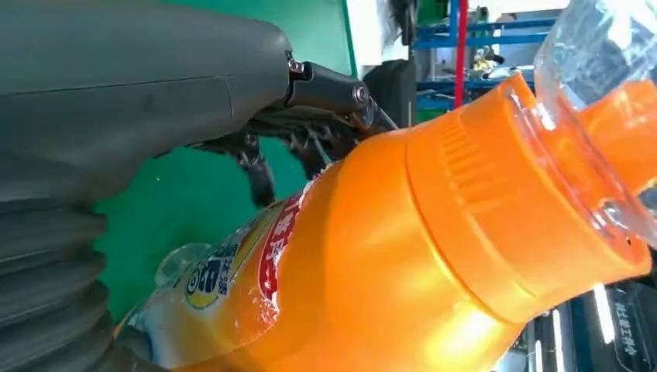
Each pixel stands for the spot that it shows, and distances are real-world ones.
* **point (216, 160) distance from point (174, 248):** 112 mm
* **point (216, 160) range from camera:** 402 mm
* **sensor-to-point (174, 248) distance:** 355 mm
